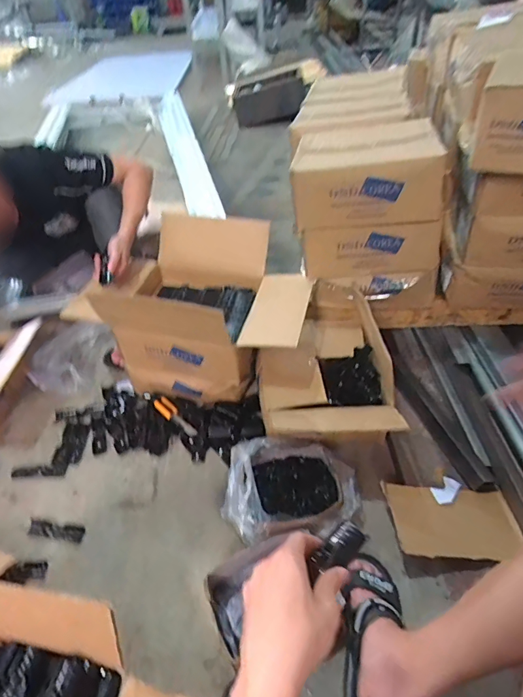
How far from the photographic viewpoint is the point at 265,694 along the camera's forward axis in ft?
0.98

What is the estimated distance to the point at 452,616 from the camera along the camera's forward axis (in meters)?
0.60

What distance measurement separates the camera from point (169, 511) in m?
0.92

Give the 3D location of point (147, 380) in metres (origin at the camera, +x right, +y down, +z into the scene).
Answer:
(-0.293, 0.081, 1.081)

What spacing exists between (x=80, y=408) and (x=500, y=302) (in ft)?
3.74

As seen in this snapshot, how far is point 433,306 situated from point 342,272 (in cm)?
29.5

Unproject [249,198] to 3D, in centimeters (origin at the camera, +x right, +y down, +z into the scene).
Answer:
(-5.5, -68.2, 191.5)

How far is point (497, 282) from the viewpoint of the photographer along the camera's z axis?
1.00 meters

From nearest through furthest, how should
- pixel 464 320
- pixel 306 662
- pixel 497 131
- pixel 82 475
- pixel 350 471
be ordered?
pixel 306 662 < pixel 497 131 < pixel 350 471 < pixel 82 475 < pixel 464 320

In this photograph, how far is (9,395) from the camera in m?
1.10

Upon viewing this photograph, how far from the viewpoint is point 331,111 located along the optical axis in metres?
1.31

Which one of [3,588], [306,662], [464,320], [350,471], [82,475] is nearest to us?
[306,662]

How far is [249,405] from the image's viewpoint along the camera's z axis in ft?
3.68

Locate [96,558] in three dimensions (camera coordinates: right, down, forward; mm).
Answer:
(-335, 425, 854)

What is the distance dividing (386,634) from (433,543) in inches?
7.81

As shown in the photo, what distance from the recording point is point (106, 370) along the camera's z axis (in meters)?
1.22

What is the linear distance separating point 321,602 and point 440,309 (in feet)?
3.12

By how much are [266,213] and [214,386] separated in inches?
37.19

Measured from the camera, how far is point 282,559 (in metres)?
0.38

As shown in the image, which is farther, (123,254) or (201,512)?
(123,254)

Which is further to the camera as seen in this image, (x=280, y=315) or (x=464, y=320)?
(x=464, y=320)

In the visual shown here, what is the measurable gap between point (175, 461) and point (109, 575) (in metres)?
0.26

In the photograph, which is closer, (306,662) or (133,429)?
(306,662)
